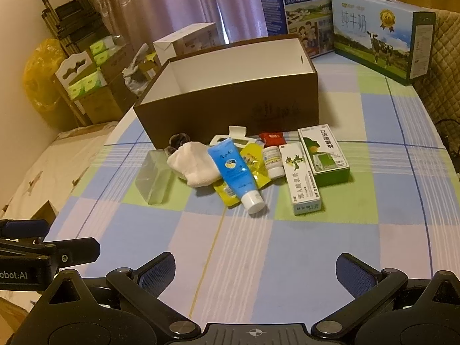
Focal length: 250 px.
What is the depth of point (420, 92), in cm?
63.7
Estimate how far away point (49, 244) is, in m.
0.121
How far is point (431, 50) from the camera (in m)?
0.465
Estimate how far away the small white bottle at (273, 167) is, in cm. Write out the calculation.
Physical span ~ 5.2 cm
Edges: (269, 146), (276, 179)
Apparent span = sqrt((276 - 269)**2 + (179 - 146)**2) = 34 px
Distance = focal length * physical span / apparent span = 250 * 5.2 / 34 = 38.2 cm
